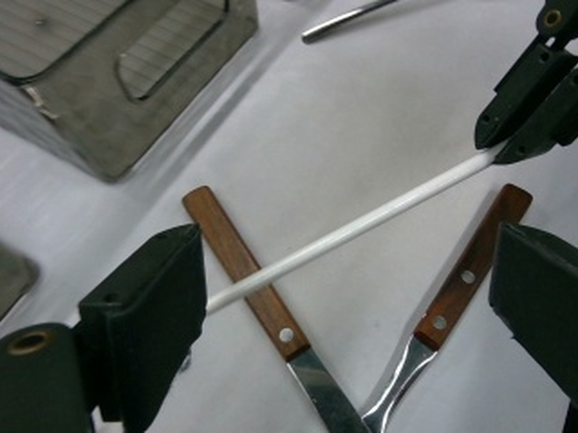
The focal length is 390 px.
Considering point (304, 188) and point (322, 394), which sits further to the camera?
point (304, 188)

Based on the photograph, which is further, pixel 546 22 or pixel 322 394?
pixel 322 394

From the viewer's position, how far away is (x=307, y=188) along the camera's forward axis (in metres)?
0.215

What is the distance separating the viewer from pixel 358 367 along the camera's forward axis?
0.173m

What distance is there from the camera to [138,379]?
0.068 meters

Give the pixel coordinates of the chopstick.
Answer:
(360, 224)

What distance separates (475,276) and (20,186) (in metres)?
0.242

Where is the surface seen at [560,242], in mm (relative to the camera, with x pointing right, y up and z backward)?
(59, -6, -80)

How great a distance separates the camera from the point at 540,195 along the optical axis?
205 millimetres

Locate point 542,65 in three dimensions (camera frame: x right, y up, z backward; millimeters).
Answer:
(85, 50, -124)

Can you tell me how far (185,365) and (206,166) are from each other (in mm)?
105

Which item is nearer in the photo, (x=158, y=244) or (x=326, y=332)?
(x=158, y=244)

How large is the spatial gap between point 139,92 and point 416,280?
166 mm

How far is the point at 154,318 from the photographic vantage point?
0.073 meters

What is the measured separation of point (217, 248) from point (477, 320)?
0.129 metres

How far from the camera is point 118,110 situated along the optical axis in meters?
0.194

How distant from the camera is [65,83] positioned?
0.531 feet

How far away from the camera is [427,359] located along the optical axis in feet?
0.549
